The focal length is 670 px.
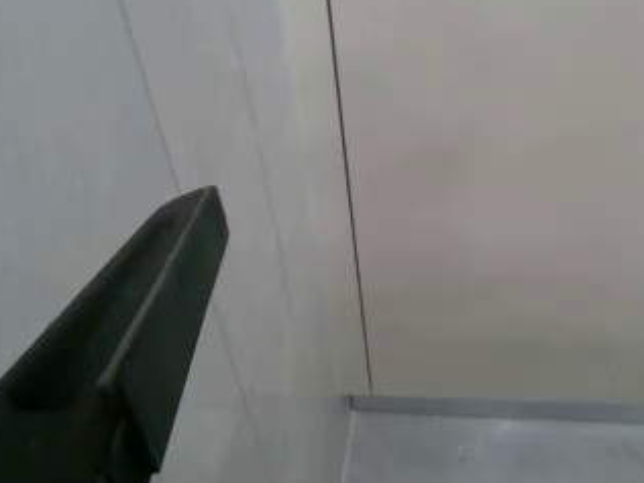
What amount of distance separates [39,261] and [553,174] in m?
0.402

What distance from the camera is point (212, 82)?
312 millimetres

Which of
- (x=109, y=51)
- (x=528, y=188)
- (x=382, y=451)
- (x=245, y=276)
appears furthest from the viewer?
(x=382, y=451)

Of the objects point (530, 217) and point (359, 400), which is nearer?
point (530, 217)

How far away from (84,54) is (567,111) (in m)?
0.354

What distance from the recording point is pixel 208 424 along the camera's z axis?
0.340 meters

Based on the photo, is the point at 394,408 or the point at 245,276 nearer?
the point at 245,276

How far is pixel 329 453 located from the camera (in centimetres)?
66.4

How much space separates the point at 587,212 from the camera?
0.521 meters

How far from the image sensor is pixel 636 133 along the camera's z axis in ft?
1.526

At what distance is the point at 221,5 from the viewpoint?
0.321 metres

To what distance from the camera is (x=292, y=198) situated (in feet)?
1.565

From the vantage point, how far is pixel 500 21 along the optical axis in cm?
42.1

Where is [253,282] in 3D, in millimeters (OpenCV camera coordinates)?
(-38, 24, 396)

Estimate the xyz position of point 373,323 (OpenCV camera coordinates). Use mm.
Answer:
(52, 79, 646)

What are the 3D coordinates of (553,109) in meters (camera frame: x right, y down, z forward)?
(0.168, -0.096, 0.461)

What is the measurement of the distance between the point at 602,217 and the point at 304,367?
10.74 inches

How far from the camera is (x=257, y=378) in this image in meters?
0.416

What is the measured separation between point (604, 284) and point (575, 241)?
6.4cm

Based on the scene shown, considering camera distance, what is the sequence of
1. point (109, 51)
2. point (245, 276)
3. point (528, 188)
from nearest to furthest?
point (109, 51)
point (245, 276)
point (528, 188)

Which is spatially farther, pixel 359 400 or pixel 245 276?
pixel 359 400

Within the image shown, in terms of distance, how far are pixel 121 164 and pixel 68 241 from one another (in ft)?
0.123

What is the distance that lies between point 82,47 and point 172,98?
6.3 cm
